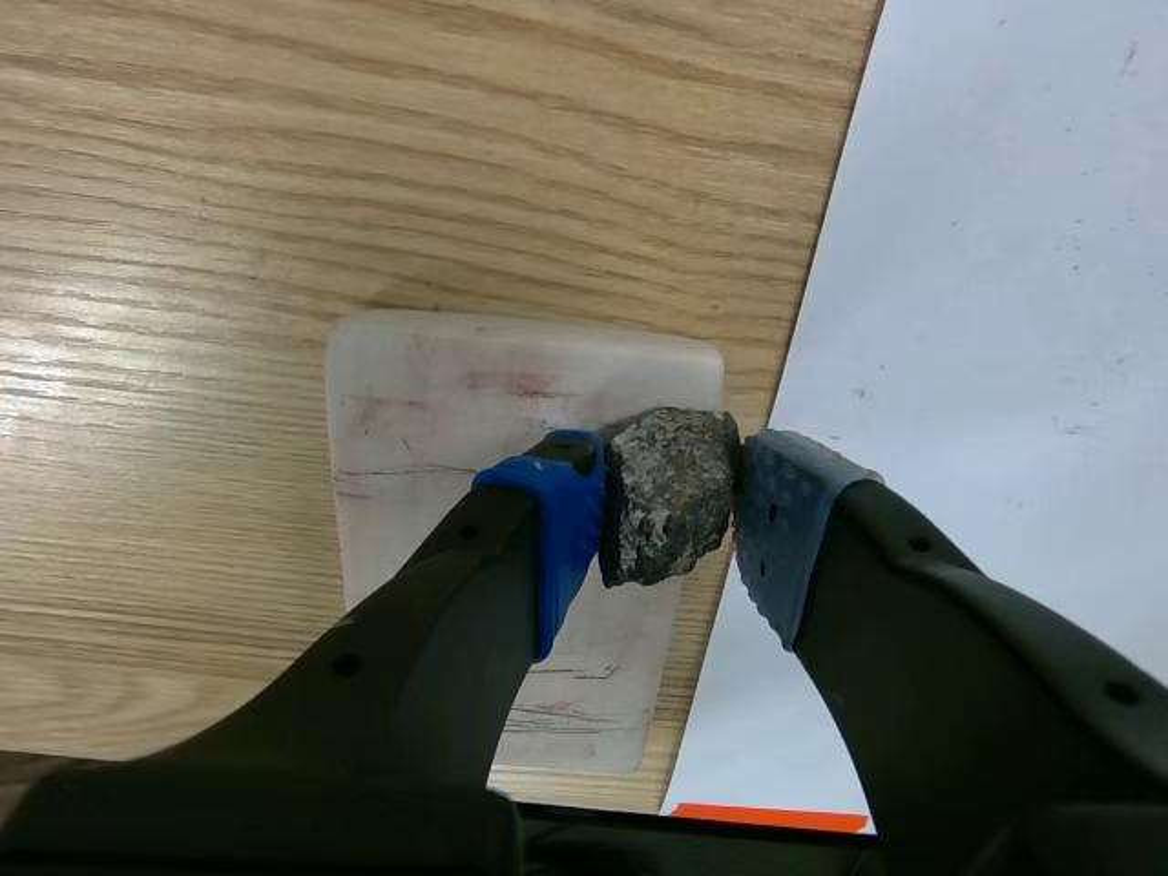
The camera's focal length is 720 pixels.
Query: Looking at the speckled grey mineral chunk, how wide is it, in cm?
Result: Approx. 2.2 centimeters
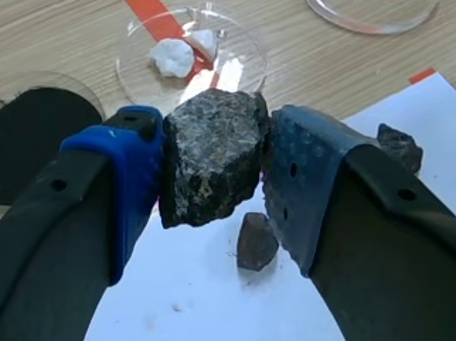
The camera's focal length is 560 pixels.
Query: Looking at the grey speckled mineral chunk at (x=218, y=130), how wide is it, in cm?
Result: Approx. 2.4 centimeters
